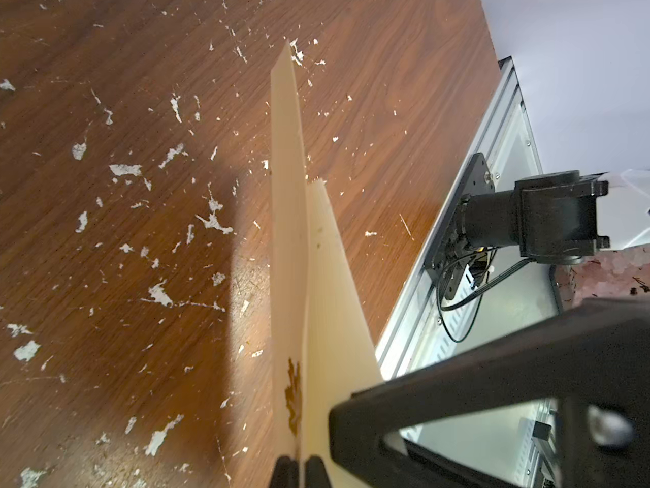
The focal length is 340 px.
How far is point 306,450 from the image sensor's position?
0.292 feet

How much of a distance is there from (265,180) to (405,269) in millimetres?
195

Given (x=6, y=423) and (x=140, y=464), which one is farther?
(x=140, y=464)

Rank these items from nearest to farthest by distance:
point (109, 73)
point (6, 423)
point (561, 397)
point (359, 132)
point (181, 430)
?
point (561, 397), point (6, 423), point (109, 73), point (181, 430), point (359, 132)

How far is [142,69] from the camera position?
7.55 inches

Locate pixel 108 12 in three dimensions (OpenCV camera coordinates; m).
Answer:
(-0.119, -0.118, 0.181)

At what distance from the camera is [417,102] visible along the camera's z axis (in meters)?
0.399

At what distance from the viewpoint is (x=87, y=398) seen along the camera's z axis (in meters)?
0.167

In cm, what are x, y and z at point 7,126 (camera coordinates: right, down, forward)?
(-15.0, -5.2, 14.9)

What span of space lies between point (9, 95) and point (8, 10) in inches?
1.49

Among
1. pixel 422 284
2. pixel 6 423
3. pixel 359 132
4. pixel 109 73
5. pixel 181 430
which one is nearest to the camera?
pixel 6 423

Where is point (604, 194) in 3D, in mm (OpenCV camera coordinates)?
(260, -43, 348)

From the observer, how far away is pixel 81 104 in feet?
0.555

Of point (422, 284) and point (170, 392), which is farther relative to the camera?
point (422, 284)

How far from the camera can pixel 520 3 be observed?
0.521 m

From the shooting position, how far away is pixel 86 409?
0.545 feet

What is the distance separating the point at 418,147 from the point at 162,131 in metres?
0.288

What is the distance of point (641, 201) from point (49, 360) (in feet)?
1.516

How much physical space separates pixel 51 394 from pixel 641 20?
72.9 centimetres

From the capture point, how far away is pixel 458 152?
0.467 meters

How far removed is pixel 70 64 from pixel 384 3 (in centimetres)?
30.4

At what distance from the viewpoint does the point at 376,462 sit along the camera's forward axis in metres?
0.089

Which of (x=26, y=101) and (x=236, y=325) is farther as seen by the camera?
(x=236, y=325)
